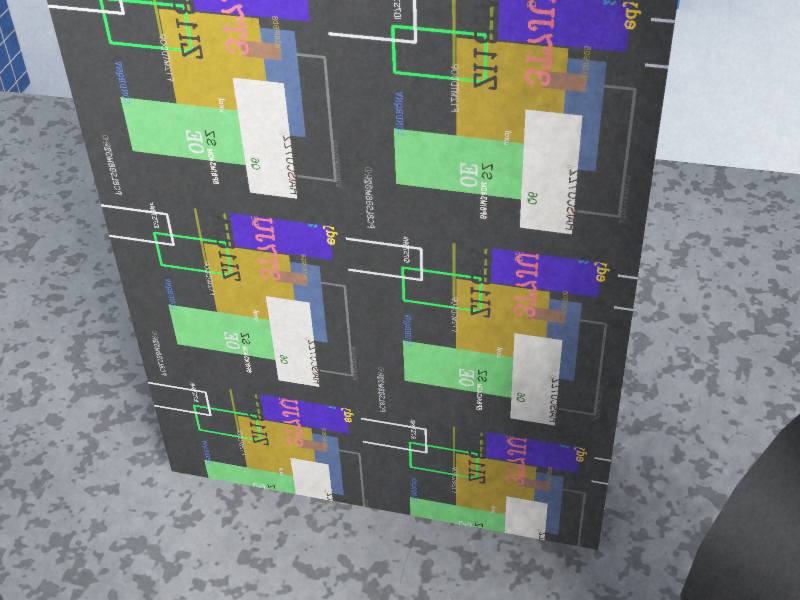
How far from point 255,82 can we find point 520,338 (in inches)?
5.16

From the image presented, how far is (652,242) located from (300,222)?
0.29 m

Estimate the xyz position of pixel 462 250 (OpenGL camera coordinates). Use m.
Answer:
(0.021, 0.017, -0.389)

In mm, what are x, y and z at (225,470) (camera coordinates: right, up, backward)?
(-78, -77, -510)

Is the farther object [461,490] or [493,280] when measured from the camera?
[461,490]

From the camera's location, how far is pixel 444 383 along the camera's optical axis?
436 millimetres

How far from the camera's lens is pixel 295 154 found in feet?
1.24

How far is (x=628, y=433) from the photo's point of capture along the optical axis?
0.53 meters

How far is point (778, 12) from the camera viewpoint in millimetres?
2401

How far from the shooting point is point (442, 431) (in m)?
0.46

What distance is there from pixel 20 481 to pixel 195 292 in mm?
154

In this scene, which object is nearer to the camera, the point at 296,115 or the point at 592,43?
the point at 592,43

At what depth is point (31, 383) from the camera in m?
0.57

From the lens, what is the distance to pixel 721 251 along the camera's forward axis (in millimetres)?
623

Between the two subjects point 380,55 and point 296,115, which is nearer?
point 380,55

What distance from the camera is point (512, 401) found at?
1.421 ft

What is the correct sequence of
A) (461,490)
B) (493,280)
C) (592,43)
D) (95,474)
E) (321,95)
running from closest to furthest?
(592,43) → (321,95) → (493,280) → (461,490) → (95,474)

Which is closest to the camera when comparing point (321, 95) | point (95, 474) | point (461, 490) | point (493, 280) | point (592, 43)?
point (592, 43)

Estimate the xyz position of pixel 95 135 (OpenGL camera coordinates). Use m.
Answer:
(-0.106, 0.057, -0.395)

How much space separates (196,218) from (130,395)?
177mm

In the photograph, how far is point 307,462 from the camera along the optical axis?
49.1 cm

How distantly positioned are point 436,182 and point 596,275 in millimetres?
63

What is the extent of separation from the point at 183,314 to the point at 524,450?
0.14 metres
